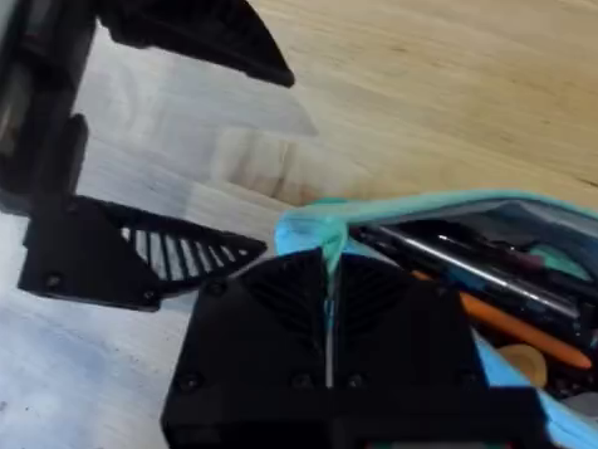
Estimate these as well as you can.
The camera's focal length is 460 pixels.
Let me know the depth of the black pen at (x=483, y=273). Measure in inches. About 10.1 in.
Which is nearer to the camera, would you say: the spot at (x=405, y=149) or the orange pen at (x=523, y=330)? The orange pen at (x=523, y=330).
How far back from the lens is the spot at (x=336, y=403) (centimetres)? About 10.0 cm.
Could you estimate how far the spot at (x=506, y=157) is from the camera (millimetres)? About 318 mm.
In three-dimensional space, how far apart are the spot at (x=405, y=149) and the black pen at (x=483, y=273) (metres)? About 0.113 m.
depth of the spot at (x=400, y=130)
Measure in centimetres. About 33.3 cm.
